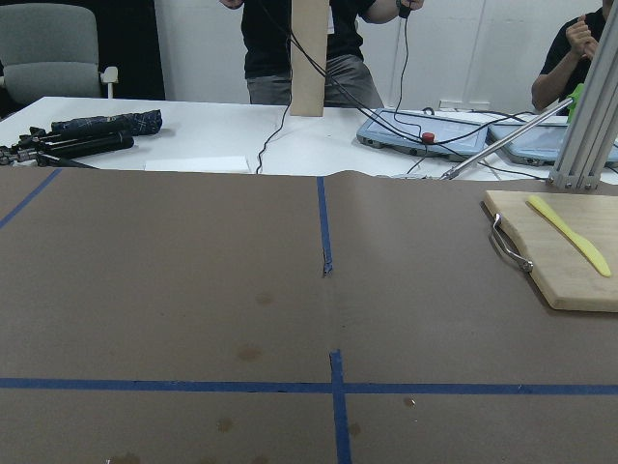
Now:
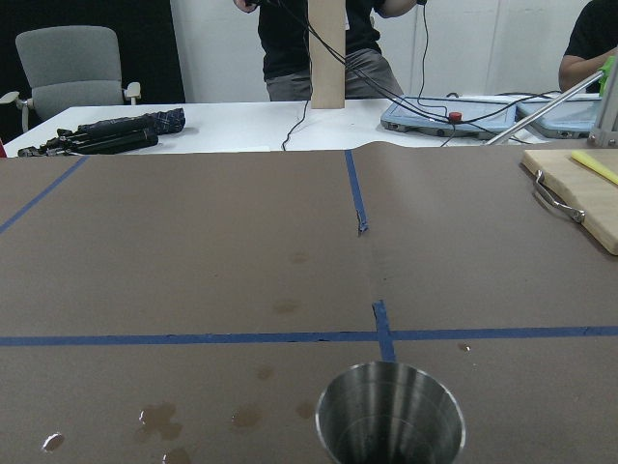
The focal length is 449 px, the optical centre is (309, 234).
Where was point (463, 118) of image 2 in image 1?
[436, 139]
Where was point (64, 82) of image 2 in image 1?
[38, 62]
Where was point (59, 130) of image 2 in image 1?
[31, 128]
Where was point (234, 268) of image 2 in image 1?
[201, 307]
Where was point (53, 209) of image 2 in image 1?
[25, 230]
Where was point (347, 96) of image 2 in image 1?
[326, 103]
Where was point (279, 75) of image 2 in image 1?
[260, 76]
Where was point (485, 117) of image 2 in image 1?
[456, 139]
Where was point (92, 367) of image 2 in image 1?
[60, 413]
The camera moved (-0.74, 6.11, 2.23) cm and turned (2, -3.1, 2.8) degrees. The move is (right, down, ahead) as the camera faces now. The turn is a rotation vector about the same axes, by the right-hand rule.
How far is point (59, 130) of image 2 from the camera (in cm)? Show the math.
Match in image 1: (31, 128)
Lens distortion: small
Without the rotation = (31, 128) rotated by (-2, 3.1, -2.8) degrees = (61, 160)
Disparity in y = 160 − 130 = 30 px
Pixels from centre = 160 − 234 = -74 px
Depth = (focal length × move down − pixels from centre × move ahead) ÷ disparity = (449 × 6.11 − (-74) × 2.23) ÷ 30 = (2743.39 − (-165.02)) ÷ 30 = 2908.41 ÷ 30 = 96.9 cm
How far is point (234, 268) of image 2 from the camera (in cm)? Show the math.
Match in image 1: (201, 307)
Lens distortion: small
Without the rotation = (201, 307) rotated by (-2, 3.1, -2.8) degrees = (230, 327)
Disparity in y = 327 − 268 = 59 px
Pixels from centre = 327 − 234 = 93 px
Depth = (focal length × move down − pixels from centre × move ahead) ÷ disparity = (449 × 6.11 − 93 × 2.23) ÷ 59 = (2743.39 − 207.39) ÷ 59 = 2536 ÷ 59 = 43.0 cm
